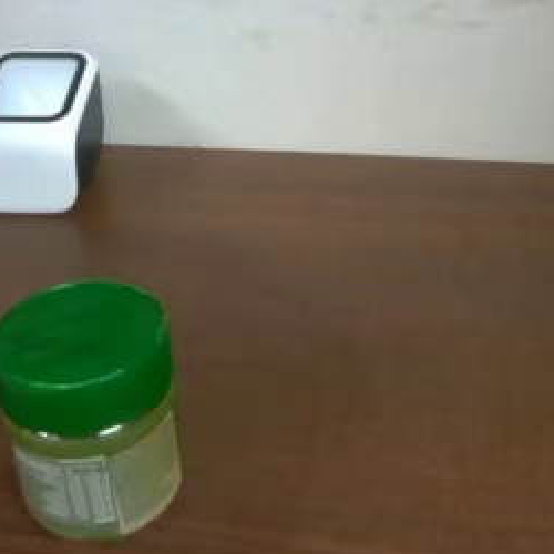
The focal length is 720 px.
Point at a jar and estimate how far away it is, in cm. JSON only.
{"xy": [83, 357], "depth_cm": 25.5}
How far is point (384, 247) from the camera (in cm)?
49.2
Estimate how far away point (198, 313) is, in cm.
42.4
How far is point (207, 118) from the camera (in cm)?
63.1
